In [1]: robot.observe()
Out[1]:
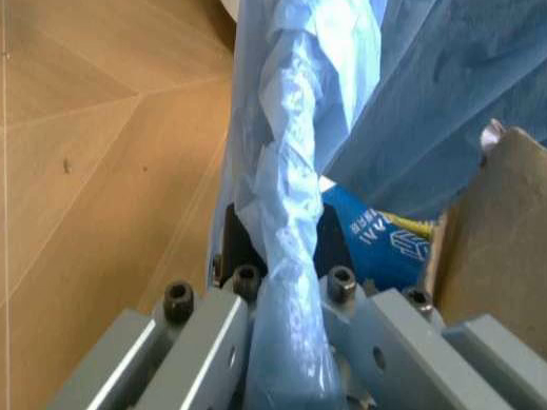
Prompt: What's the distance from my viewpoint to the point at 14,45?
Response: 521 millimetres

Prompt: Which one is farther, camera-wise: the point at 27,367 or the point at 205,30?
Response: the point at 205,30

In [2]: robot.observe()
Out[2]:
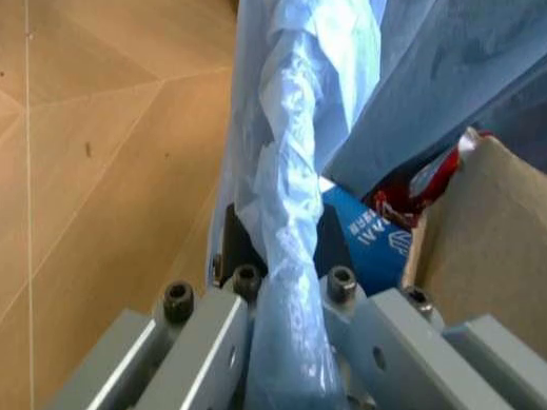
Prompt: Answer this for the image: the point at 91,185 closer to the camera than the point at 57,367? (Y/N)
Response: N

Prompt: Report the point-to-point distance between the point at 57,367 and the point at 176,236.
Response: 178 millimetres

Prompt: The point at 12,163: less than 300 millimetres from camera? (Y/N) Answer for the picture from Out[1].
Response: N

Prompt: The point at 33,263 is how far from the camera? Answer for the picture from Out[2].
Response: 403 millimetres

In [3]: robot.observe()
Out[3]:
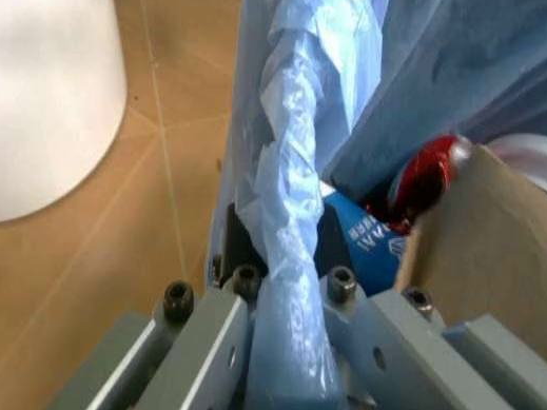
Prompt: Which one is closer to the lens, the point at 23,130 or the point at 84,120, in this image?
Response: the point at 23,130

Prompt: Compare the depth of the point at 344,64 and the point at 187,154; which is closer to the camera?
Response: the point at 344,64

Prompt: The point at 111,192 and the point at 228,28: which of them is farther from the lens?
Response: the point at 228,28

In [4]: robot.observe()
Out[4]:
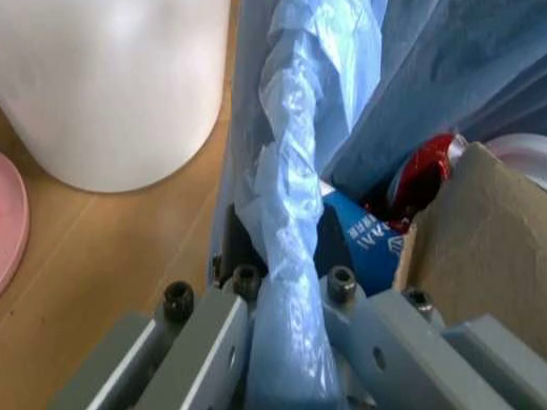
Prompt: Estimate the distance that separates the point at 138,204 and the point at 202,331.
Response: 458 millimetres

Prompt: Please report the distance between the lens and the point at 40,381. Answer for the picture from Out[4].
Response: 394 millimetres

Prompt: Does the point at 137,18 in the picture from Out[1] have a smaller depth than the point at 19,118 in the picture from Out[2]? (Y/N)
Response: N

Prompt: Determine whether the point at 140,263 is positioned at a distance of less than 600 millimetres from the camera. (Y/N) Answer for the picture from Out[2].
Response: Y

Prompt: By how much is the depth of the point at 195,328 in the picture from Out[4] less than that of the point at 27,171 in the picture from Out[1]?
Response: 374 millimetres

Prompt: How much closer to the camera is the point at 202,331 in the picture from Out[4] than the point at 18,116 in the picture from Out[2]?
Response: 387 millimetres

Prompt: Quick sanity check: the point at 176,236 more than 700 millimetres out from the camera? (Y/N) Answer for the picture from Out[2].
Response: N

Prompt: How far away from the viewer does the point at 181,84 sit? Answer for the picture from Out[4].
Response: 403 millimetres

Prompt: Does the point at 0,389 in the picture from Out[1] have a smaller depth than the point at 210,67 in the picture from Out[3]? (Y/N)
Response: Y

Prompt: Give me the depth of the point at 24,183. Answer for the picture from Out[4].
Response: 472 millimetres

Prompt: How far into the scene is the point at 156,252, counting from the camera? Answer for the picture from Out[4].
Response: 476 millimetres

